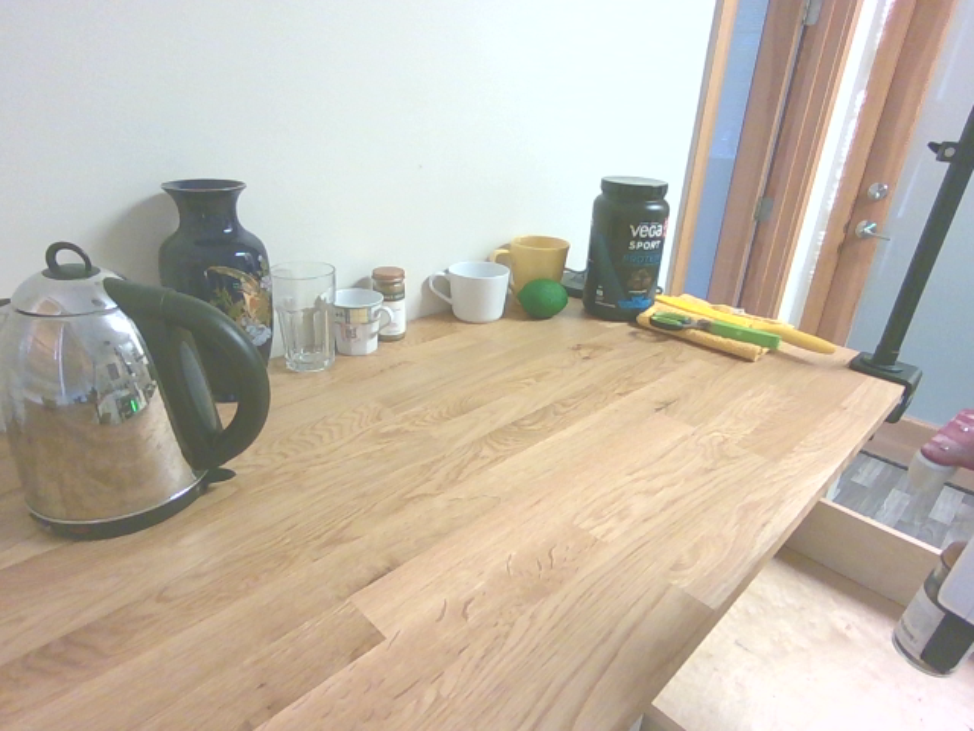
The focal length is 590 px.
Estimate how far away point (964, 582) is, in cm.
37.1
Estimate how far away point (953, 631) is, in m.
0.444
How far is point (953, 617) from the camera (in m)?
0.440
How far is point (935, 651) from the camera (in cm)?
46.2
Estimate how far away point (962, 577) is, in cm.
37.1
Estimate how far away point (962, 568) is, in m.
0.371
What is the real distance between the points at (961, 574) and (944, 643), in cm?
12.6
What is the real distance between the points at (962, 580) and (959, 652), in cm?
12.4
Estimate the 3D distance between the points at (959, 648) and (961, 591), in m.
0.115
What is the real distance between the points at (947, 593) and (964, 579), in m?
0.015
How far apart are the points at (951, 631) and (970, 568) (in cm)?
11.7
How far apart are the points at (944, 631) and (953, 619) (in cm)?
1.6
